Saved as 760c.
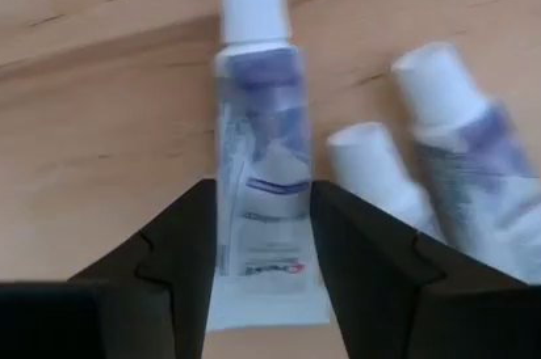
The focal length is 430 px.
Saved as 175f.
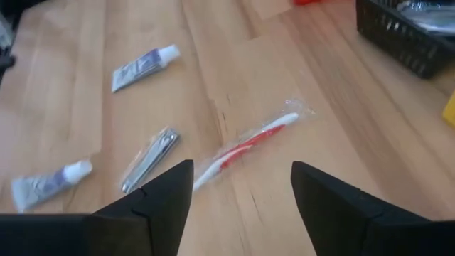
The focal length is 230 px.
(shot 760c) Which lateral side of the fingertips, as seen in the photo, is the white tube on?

right

